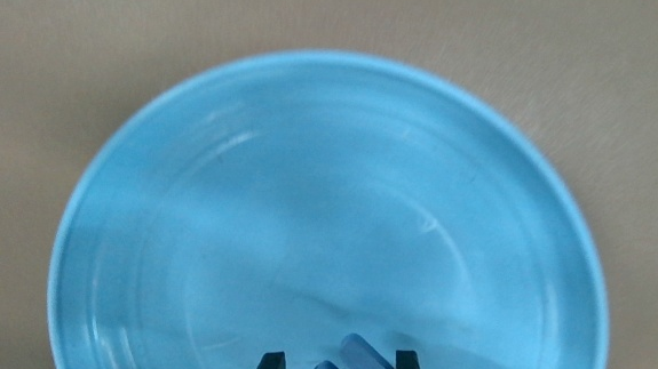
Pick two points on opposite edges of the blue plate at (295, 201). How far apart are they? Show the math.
True span ≈ 18.2 cm
Opposite edges: (56, 243), (593, 249)
Span in the image = sqrt((593 - 56)^2 + (249 - 243)^2) = 537 px
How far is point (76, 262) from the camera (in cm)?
15.9
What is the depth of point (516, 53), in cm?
15.5
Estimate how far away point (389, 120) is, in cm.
15.2
